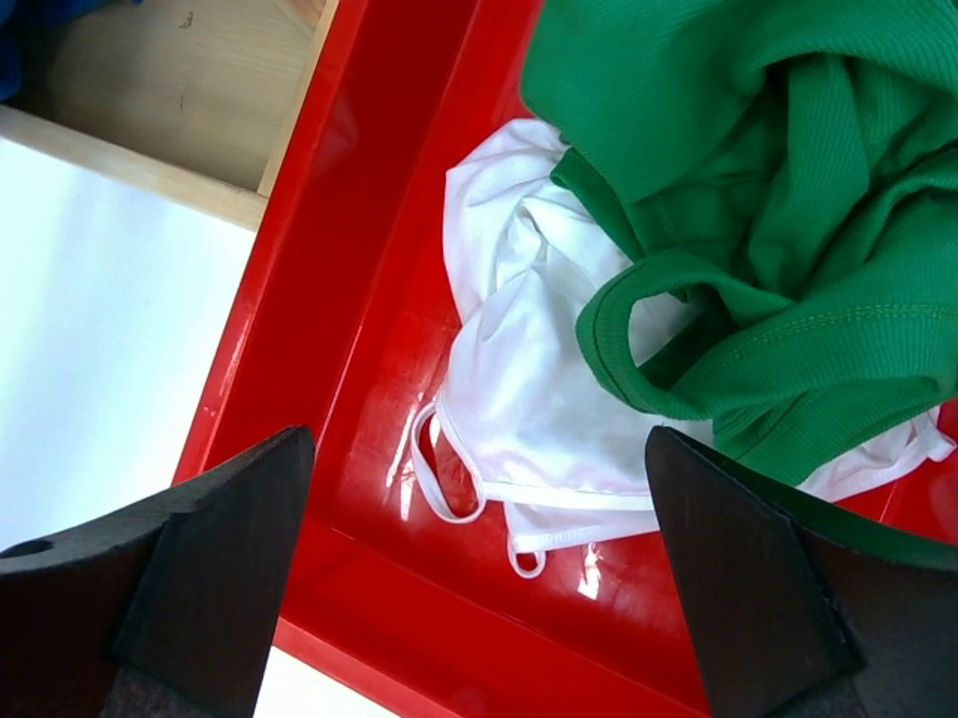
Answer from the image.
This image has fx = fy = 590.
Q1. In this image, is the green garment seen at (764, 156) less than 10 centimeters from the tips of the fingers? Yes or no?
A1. no

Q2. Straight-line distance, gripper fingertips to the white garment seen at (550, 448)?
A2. Distance from the claw tips to the white garment seen at (550, 448) is estimated at 9.9 centimeters.

